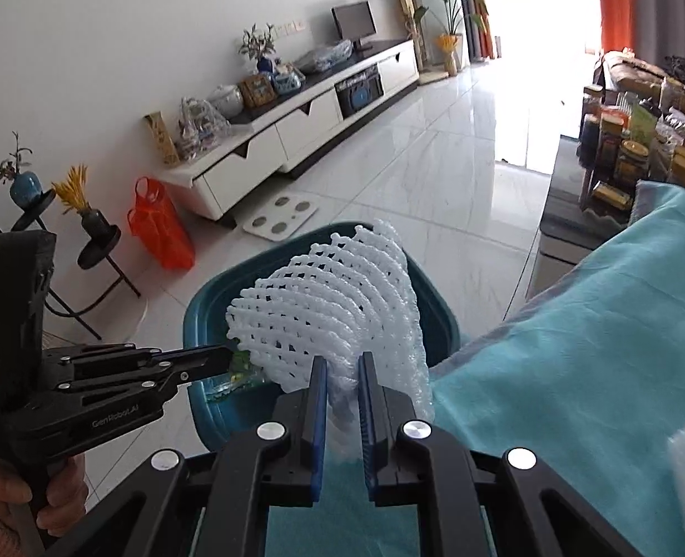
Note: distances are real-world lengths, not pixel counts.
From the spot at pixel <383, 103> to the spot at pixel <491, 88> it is 0.9 metres.
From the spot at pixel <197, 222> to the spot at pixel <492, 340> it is 1.7 metres.
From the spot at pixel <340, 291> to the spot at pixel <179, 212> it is 1.7 metres.
